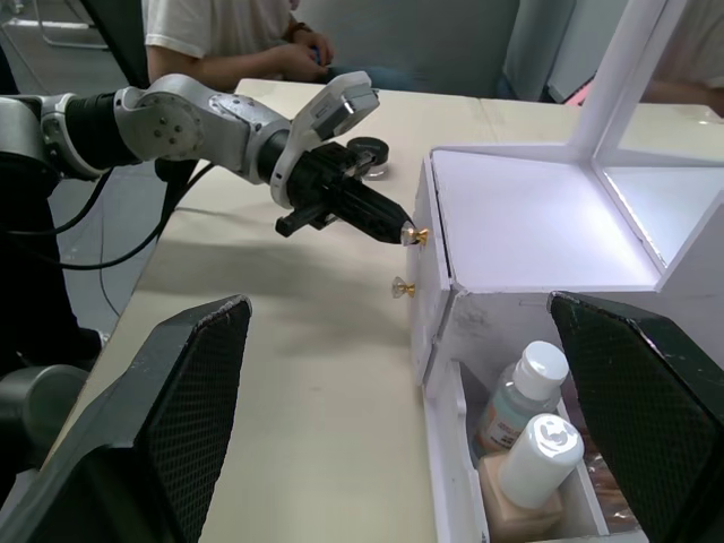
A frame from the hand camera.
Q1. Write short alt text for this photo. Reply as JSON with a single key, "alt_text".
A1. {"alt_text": "A robot arm reaches across a pale table toward a white cabinet with small knobs, with white-capped bottles in an open compartment."}

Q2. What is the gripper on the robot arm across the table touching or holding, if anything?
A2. A small gold and clear knob

Q3. closer to camera: the person located at 243,34 or the spot at 45,121?
A3. The spot at 45,121.

Q4. Checking: how far is the person located at 243,34 from the spot at 318,141? Roughly is fine.
A4. Roughly 81 cm.

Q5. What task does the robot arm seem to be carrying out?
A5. Opening or closing a small cabinet door or drawer

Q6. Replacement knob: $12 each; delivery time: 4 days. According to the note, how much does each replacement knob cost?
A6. $12

